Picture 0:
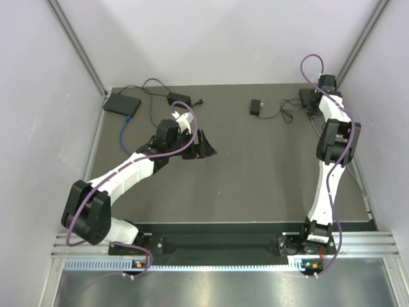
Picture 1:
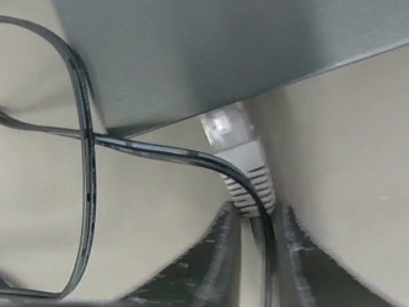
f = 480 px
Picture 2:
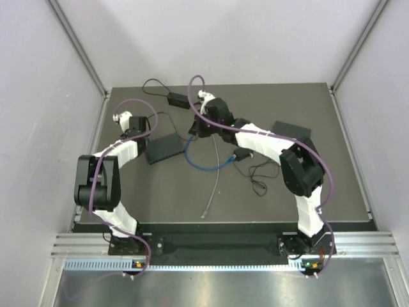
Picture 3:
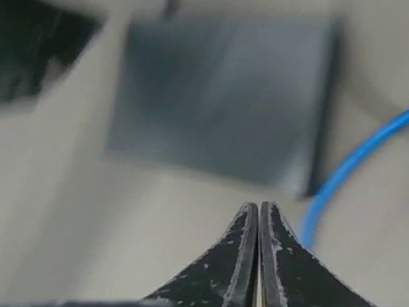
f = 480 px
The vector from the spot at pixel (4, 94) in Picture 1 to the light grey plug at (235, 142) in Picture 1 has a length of 7.7 centimeters.
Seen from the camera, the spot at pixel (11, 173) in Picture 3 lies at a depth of 46.6 centimeters.
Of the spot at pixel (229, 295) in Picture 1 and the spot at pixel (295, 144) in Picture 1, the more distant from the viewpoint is the spot at pixel (295, 144) in Picture 1.
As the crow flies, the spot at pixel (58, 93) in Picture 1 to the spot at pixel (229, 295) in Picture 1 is 9.5 centimeters.
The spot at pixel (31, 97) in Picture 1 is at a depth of 15.8 centimeters.
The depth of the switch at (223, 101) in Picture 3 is 29.0 centimeters.
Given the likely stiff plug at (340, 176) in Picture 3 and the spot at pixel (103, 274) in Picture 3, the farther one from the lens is the spot at pixel (103, 274) in Picture 3.
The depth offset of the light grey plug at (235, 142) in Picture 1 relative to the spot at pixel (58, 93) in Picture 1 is -2.4 centimeters.
